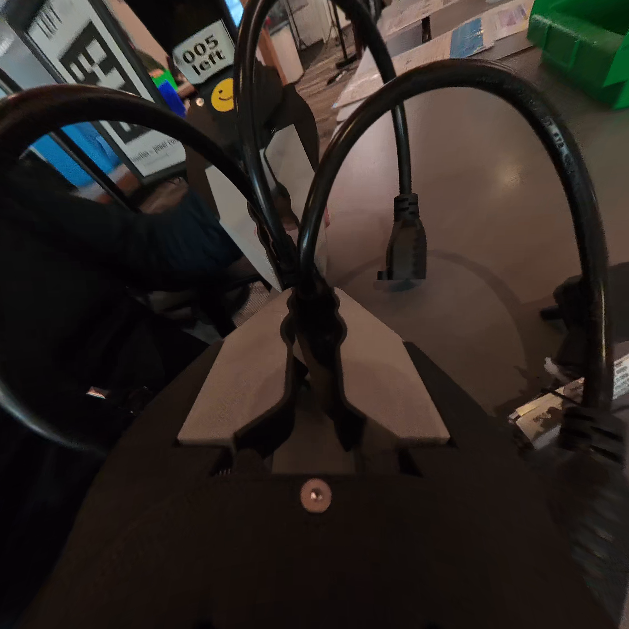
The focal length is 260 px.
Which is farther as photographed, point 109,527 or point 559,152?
point 559,152

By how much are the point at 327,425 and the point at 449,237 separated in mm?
183

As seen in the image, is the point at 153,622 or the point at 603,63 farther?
the point at 603,63

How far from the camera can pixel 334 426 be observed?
168 mm

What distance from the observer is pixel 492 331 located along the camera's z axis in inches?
6.51

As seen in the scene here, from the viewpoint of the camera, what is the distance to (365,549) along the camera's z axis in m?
0.043

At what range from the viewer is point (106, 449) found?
5.47 inches

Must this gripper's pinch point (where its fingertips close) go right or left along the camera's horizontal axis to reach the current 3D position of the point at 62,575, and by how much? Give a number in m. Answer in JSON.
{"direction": "left", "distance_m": 0.040}

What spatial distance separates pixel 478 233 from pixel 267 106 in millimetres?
185

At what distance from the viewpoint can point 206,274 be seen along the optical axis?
41.9cm

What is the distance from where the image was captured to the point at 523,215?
0.690 ft

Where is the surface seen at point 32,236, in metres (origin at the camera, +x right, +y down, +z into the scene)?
(-0.300, -0.083, 0.282)

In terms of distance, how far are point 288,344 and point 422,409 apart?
5.1 centimetres

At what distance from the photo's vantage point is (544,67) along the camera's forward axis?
33.3 cm

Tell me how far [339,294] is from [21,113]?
0.360ft

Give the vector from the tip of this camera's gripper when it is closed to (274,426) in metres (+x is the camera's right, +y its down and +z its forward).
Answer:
(-0.010, 0.044, -0.083)

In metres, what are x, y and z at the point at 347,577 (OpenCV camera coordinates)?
(0.005, 0.040, 0.040)

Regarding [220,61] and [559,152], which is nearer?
[559,152]

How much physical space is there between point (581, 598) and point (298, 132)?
21.3cm

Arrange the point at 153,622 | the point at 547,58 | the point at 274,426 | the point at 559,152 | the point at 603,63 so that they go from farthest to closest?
the point at 547,58 → the point at 603,63 → the point at 559,152 → the point at 274,426 → the point at 153,622

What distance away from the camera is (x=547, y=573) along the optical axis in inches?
1.72

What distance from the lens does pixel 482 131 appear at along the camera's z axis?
301mm

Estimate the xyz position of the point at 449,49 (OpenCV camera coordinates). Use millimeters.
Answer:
(255, -500, 498)

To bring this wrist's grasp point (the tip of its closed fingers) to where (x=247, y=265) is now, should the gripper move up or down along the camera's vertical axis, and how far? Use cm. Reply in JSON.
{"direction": "up", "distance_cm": 6.7}

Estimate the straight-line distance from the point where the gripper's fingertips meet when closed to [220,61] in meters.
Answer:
0.167

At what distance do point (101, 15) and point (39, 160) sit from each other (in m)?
1.743

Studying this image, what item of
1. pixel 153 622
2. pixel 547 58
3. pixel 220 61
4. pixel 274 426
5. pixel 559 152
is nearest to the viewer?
pixel 153 622
